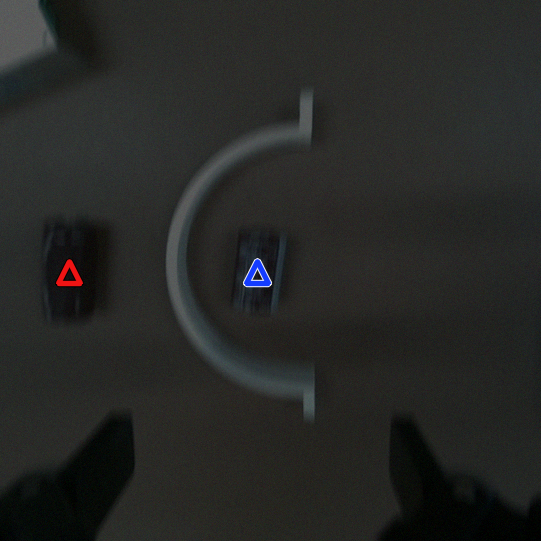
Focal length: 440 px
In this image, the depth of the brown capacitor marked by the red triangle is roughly 27cm.
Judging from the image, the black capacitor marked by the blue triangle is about 5cm long.
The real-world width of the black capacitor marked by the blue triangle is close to 3cm.
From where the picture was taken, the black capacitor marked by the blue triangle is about 26cm away.
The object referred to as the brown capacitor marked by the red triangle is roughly 6cm long.
